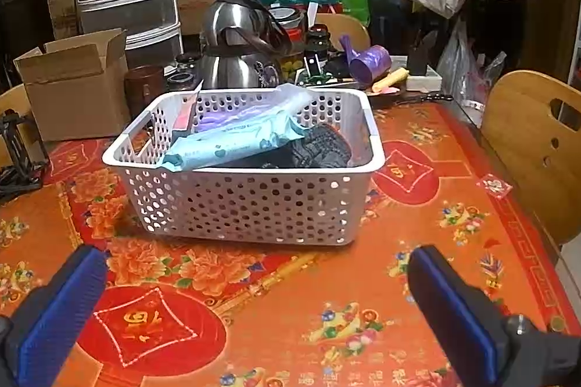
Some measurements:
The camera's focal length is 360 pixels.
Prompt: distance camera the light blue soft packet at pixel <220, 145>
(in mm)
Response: 343mm

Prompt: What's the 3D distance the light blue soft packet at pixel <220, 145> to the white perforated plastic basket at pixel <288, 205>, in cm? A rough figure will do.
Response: 9cm

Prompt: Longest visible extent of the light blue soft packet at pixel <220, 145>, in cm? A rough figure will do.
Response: 14cm

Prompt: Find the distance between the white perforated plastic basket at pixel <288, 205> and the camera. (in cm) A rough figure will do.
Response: 36cm

